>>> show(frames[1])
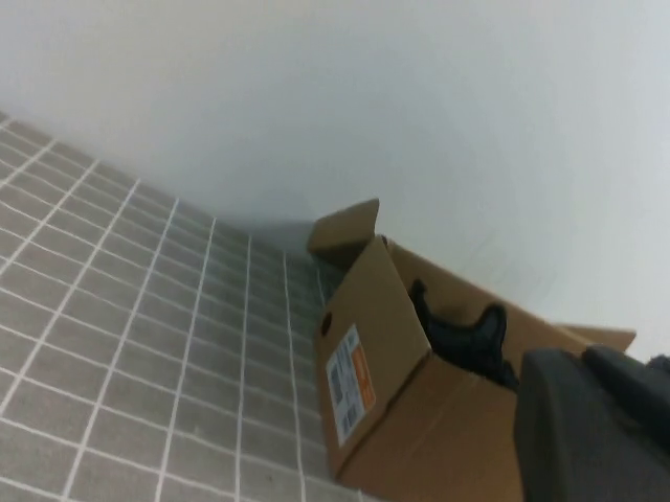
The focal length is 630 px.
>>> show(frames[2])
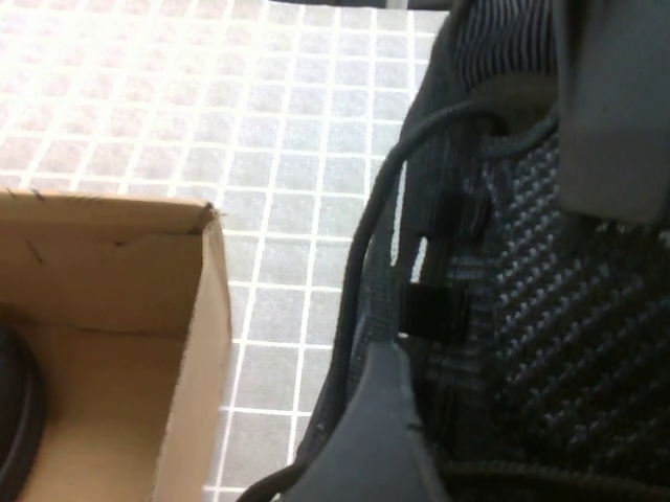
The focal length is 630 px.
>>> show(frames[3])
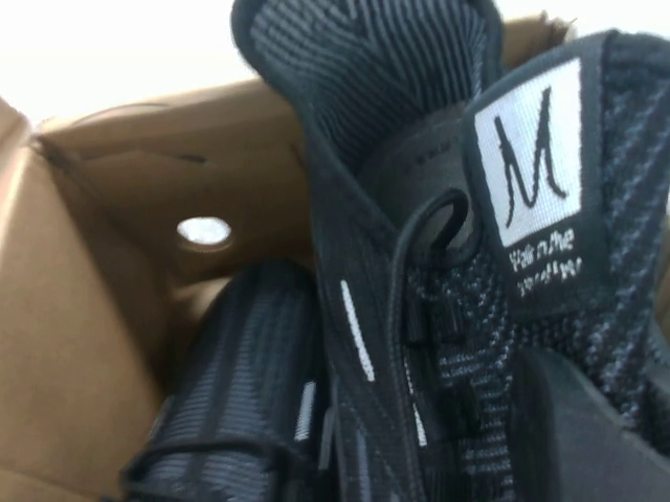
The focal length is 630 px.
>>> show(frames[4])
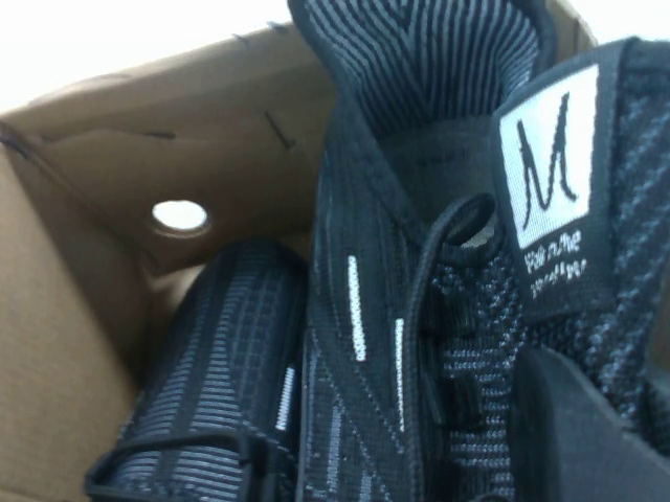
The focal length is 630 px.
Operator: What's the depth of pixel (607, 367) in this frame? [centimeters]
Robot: About 10.1 centimetres.
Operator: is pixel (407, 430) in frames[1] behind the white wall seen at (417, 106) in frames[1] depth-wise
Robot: No.
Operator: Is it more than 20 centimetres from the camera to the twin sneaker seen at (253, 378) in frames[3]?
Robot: Yes.
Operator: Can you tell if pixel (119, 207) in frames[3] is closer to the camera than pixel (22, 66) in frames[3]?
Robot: Yes.
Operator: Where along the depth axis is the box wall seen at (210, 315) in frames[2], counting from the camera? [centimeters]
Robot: About 32.3 centimetres.
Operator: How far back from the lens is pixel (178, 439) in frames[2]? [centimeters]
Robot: About 26.7 centimetres.
